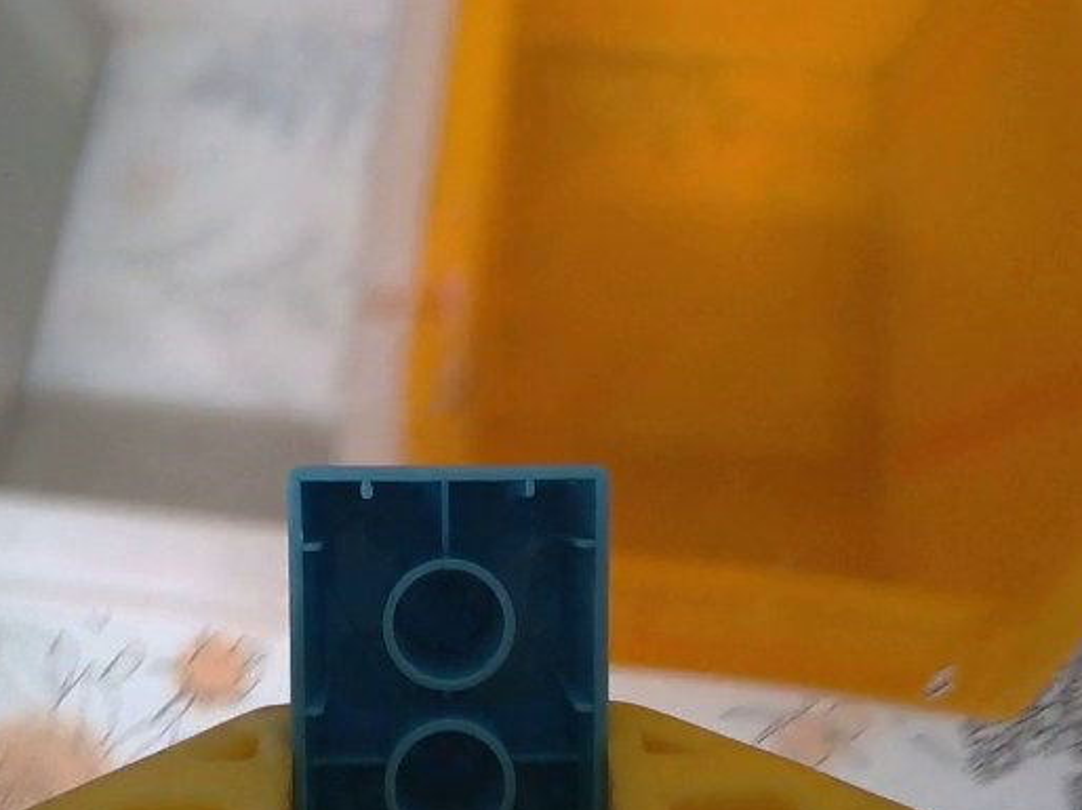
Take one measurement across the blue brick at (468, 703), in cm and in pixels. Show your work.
Physical size ≈ 2.9 cm
Endpoints: (293, 703), (605, 703)
Size in the image = 605 - 293 = 312 px
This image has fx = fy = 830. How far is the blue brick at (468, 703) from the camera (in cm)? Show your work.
Depth = focal length · physical size / size in the image = 830 · 2.9 / 312 = 7.7 cm
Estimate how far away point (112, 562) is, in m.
0.17
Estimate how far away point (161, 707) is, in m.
0.20
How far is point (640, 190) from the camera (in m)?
0.22
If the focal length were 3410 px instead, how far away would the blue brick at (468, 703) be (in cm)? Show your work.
Depth = focal length · physical size / size in the image = 3410 · 2.9 / 312 = 31.7 cm
